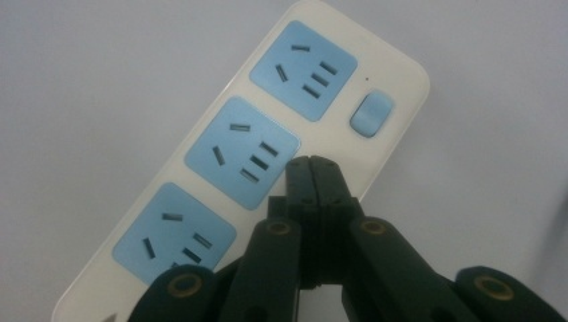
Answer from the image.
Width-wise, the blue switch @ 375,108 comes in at 1.0 cm.
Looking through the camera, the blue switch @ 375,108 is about 11.0 cm away.
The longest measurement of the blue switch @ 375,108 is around 1.8 cm.
